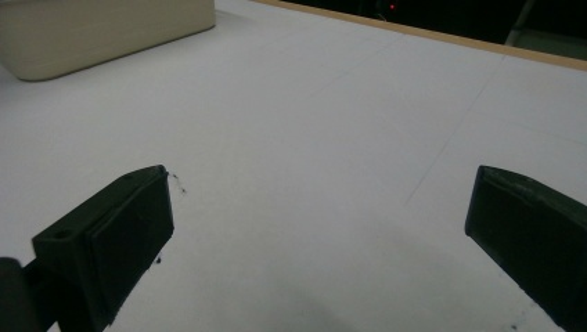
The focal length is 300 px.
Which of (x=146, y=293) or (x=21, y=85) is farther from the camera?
(x=21, y=85)

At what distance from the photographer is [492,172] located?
80 millimetres

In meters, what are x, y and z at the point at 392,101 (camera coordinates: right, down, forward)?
(0.088, -0.057, 0.266)

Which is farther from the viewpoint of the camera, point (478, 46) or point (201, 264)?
point (478, 46)

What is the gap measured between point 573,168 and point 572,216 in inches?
7.48

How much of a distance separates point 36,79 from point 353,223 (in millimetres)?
339

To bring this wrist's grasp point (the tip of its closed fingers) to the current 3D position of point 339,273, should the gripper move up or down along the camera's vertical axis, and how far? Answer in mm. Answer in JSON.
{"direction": "down", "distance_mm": 46}

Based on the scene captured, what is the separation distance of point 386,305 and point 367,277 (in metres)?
0.015

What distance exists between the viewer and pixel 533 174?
0.197 metres

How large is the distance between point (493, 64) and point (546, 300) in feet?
1.096

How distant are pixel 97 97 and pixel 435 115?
301 millimetres

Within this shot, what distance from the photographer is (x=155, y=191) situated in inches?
3.12

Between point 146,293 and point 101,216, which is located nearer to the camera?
point 101,216

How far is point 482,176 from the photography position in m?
0.082

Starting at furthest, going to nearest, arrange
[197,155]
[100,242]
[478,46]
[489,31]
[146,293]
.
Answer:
[489,31], [478,46], [197,155], [146,293], [100,242]

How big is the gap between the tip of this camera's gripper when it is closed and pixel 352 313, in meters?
0.064

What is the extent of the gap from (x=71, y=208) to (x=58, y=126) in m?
0.103

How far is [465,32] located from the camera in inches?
55.28

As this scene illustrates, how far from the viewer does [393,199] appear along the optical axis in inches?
7.10

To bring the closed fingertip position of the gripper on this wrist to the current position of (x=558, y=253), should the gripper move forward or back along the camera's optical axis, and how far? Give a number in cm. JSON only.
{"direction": "back", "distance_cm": 4.7}

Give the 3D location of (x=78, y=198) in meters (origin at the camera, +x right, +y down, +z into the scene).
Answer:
(-0.132, 0.020, 0.184)

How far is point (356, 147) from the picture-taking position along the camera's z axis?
0.218 m

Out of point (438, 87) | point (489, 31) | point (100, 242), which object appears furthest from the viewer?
point (489, 31)

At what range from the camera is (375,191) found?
7.31 inches

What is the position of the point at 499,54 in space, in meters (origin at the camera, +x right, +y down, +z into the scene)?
(0.238, -0.129, 0.345)

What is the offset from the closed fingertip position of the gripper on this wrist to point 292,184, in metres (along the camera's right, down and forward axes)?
(-0.009, 0.005, 0.079)

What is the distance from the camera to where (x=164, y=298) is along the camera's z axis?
0.449 ft
